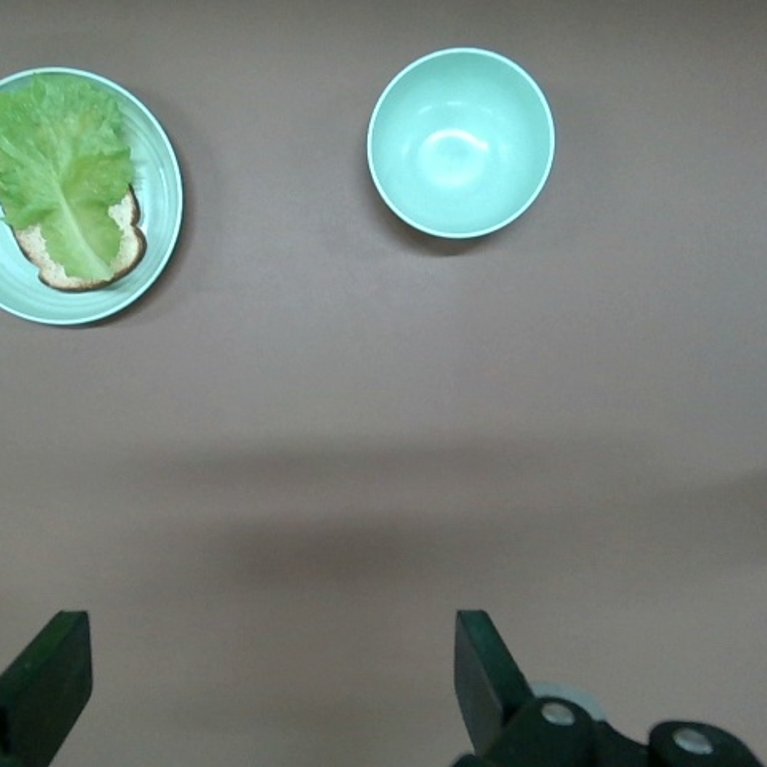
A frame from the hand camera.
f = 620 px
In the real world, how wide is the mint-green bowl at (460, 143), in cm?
13.6 cm.
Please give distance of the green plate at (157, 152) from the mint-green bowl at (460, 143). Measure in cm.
24.1 cm.
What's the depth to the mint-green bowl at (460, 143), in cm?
48.4 cm.
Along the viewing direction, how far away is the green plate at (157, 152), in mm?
493 mm.
